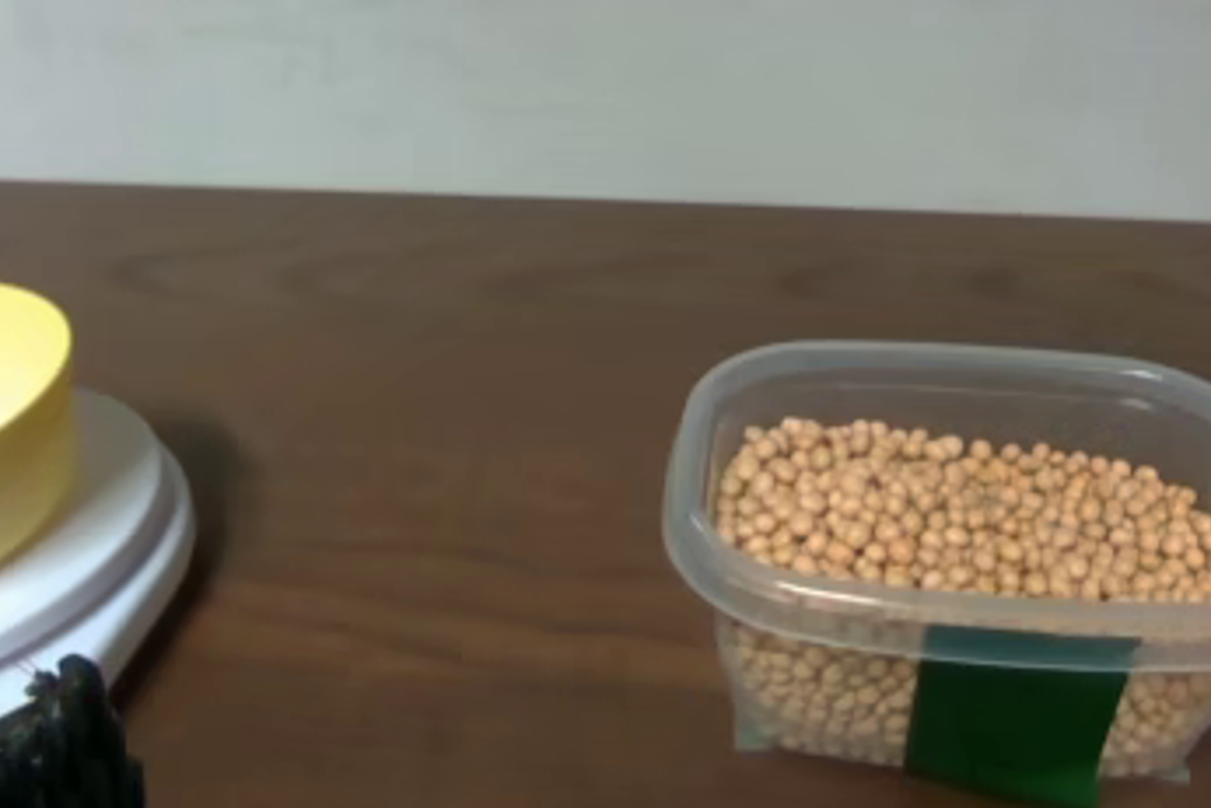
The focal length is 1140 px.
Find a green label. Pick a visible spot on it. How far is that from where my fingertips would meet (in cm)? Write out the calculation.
Where the fingertips would meet: pixel (672, 792), depth ~ 9.5 cm
Green label: pixel (1009, 718), depth ~ 27.0 cm
Forward = object depth - fingertip depth = 27.0 - 9.5 = 17.5 cm
Right of the fingertips ~ 8.0 cm
Down from the fingertips ~ 4.7 cm
Straight-line distance = sqrt(forward**2 + right**2 + down**2) = sqrt(17.5**2 + 8.0**2 + 4.7**2) = 19.8 cm
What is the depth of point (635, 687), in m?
0.328
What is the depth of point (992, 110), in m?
0.570
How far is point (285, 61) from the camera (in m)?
0.595
